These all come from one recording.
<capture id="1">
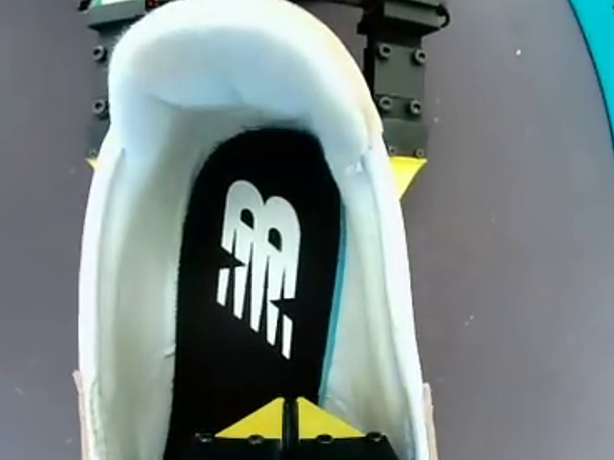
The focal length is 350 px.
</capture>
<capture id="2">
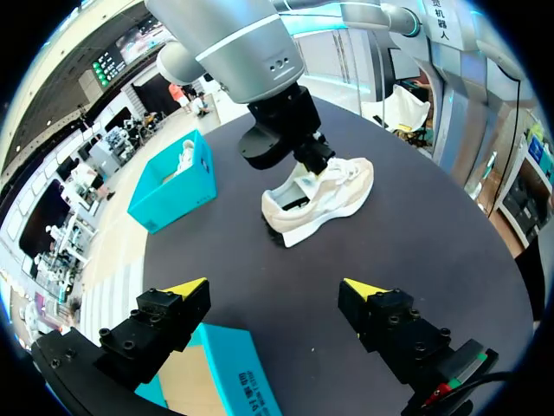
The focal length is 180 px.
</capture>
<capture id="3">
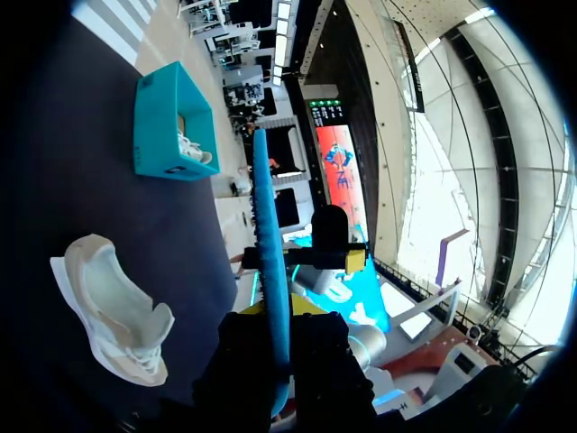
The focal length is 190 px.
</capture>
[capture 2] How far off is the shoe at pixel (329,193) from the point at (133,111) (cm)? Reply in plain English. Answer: The estimated distance from the shoe at pixel (329,193) to the point at (133,111) is 876 cm.
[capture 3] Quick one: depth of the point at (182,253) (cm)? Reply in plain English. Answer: Seen from the camera, the point at (182,253) lies at a depth of 54 cm.
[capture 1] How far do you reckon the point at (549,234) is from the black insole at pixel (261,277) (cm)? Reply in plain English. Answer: From the point at (549,234) to the black insole at pixel (261,277) it is 18 cm.
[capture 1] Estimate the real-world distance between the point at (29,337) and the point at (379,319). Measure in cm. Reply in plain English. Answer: Going straight from the point at (29,337) to the point at (379,319) covers 19 cm.
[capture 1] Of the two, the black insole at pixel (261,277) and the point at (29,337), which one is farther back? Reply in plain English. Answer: For the black insole at pixel (261,277) versus the point at (29,337), the deeper object is the point at (29,337).
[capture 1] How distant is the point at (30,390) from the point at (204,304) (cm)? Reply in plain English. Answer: The distance from the point at (204,304) to the point at (30,390) is 14 cm.
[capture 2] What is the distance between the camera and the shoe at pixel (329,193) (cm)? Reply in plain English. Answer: Judging by eye, the shoe at pixel (329,193) is 33 cm from the camera.
